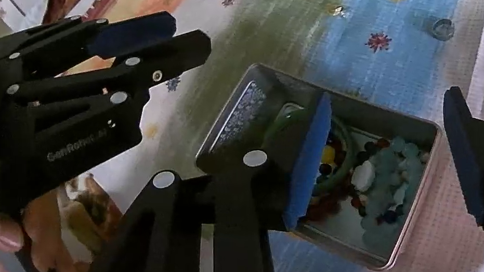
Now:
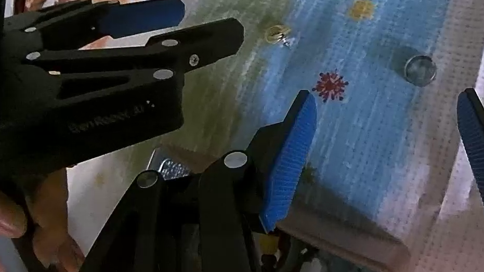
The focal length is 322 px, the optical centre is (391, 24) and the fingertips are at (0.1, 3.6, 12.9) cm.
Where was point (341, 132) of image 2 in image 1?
[387, 71]
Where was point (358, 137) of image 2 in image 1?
[400, 73]
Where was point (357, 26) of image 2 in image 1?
[396, 5]
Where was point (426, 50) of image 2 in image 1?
[446, 18]
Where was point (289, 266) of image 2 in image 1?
[345, 166]
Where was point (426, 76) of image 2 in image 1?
[447, 34]
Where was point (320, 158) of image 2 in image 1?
[371, 90]
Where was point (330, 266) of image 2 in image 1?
[378, 168]
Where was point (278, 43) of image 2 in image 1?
[337, 15]
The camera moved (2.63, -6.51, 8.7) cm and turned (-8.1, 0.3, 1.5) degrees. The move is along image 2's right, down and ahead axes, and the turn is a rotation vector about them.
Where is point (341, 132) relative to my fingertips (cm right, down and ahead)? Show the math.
Match in image 1: (387, 71)
Lens distortion: small
Without the rotation = (387, 71) rotated by (8.1, -0.3, -1.5) degrees = (386, 25)
Parallax in y = 25 − 132 = -107 px
Pixels from centre = 25 − 24 = 1 px
Depth = (focal length × move down − pixels from centre × move ahead) ÷ parallax = (322 × (-6.51) − 1 × 8.7) ÷ (-107) = (-2096.22 − 8.7) ÷ (-107) = -2104.92 ÷ (-107) = 19.7 cm
Right of the camera ≈ -3.2 cm
Down from the camera ≈ 6.9 cm
From the fingertips = (right, down, depth) − fingertips = (-3.2, 6.9, 19.7) − (0.1, 3.6, 12.9) = (-3.3, 3.3, 6.8) cm
Between the fingers? no
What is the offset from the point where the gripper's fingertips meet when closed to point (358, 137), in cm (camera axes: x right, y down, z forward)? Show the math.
Match in image 1: (400, 73)
Lens distortion: small
Without the rotation = (400, 73) rotated by (8.1, -0.3, -1.5) degrees = (399, 27)
Parallax in y = 27 − 137 = -110 px
Pixels from centre = 27 − 24 = 3 px
Depth = (focal length × move down − pixels from centre × move ahead) ÷ parallax = (322 × (-6.51) − 3 × 8.7) ÷ (-110) = (-2096.22 − 26.1) ÷ (-110) = -2122.32 ÷ (-110) = 19.3 cm
Right of the camera ≈ -2.1 cm
Down from the camera ≈ 7.1 cm
From the fingertips = (right, down, depth) − fingertips = (-2.1, 7.1, 19.3) − (0.1, 3.6, 12.9) = (-2.2, 3.5, 6.4) cm
Between the fingers? no
